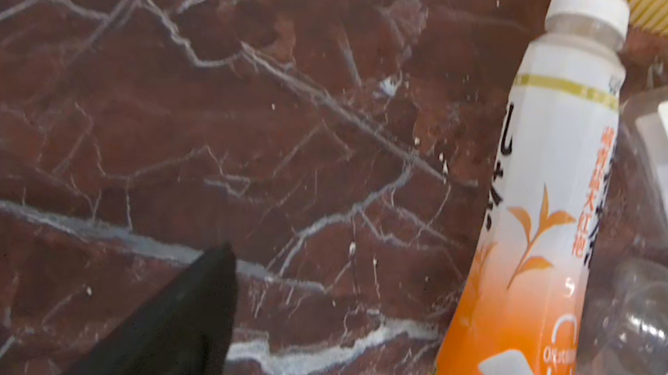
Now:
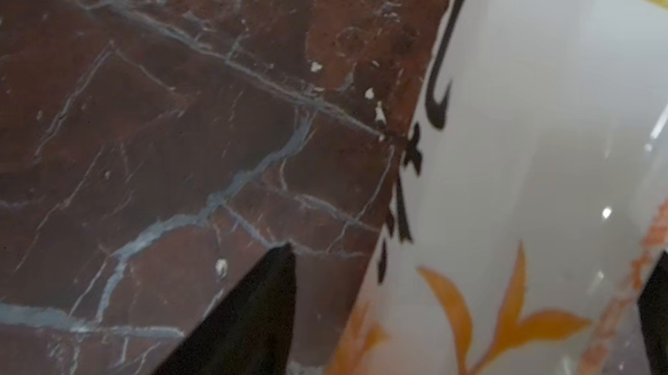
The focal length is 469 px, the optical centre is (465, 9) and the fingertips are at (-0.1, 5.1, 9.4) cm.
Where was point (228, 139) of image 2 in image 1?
[368, 175]
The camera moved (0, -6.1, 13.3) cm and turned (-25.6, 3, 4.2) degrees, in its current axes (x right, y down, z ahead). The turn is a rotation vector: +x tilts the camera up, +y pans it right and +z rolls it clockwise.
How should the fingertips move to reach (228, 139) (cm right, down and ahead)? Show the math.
Match in image 1: (368, 175)
Lens distortion: small
Without the rotation = (368, 175) rotated by (25.6, -3, -4.2) degrees = (352, -33)
Parallax in y = -33 − 139 = -172 px
Pixels from centre = -33 − 9 = -42 px
Depth = (focal length × move down − pixels from centre × move ahead) ÷ parallax = (469 × (-6.1) − (-42) × 13.3) ÷ (-172) = (-2860.9 − (-558.6)) ÷ (-172) = -2302.3 ÷ (-172) = 13.4 cm
Right of the camera ≈ -6.8 cm
Down from the camera ≈ 3.5 cm
From the fingertips = (right, down, depth) − fingertips = (-6.8, 3.5, 13.4) − (-0.1, 5.1, 9.4) = (-6.7, -1.6, 4.0) cm
If I closed now, would that point be between the fingertips? no
